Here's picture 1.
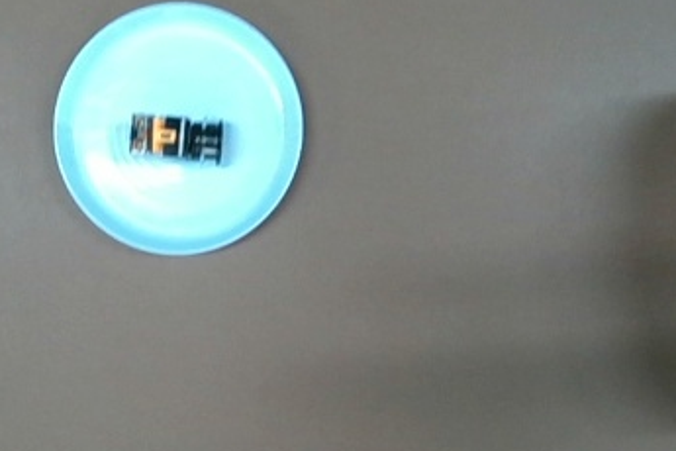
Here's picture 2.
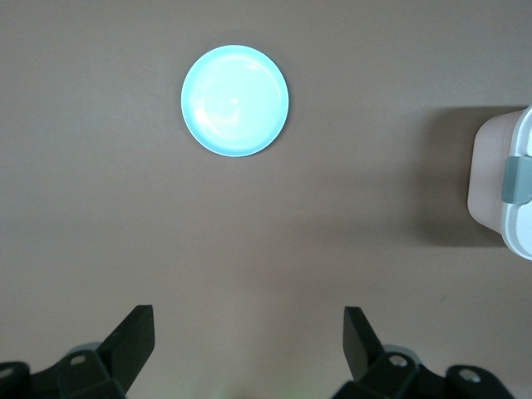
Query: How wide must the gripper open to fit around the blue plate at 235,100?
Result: 0.188m.
